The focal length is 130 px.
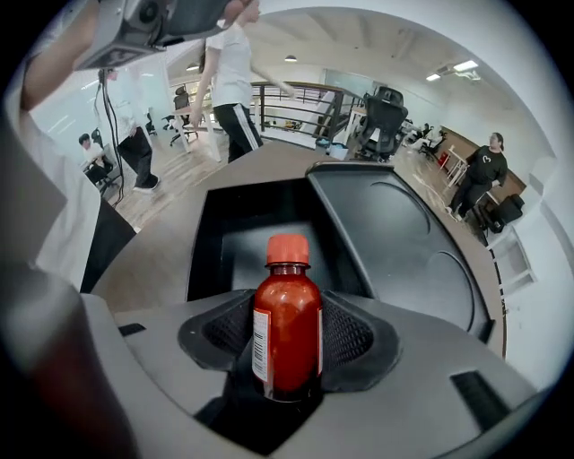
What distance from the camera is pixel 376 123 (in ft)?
4.520

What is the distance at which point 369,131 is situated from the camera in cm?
152.8

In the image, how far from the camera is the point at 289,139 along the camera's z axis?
2263mm

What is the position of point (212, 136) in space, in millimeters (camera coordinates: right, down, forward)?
(-1083, -1263, 1574)

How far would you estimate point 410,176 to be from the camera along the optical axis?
2.232 m

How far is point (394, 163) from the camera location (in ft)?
8.147

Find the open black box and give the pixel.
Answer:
(261,234)

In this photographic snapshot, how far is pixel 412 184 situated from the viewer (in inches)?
80.16

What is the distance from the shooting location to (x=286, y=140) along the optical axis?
2240 mm

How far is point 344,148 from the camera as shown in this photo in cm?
188.9
